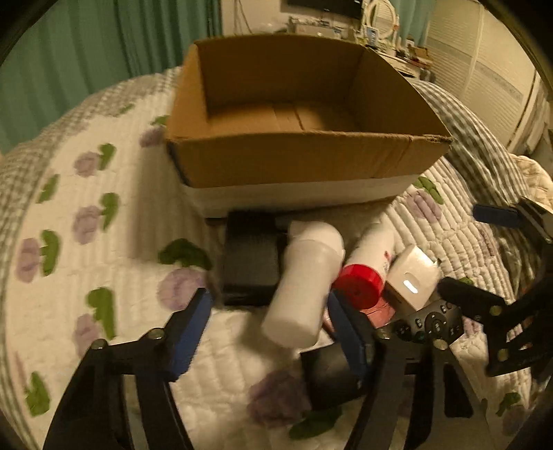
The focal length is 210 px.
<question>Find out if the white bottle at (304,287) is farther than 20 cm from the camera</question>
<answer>No</answer>
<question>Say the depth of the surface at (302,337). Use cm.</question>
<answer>10.1 cm</answer>
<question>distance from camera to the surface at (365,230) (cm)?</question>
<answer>18.2 cm</answer>
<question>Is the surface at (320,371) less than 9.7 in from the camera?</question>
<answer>Yes</answer>
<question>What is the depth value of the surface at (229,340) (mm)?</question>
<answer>127 mm</answer>
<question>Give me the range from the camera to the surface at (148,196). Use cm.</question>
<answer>18.7 cm</answer>
